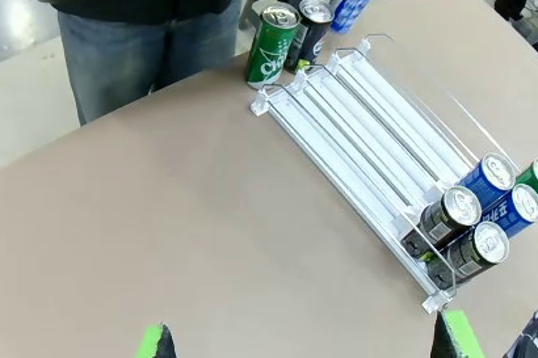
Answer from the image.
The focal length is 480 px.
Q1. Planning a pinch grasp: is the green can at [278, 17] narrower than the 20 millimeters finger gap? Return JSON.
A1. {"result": false}

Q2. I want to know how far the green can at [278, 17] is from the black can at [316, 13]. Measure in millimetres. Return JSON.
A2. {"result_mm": 77}

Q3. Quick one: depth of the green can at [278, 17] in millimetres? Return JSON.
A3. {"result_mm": 594}

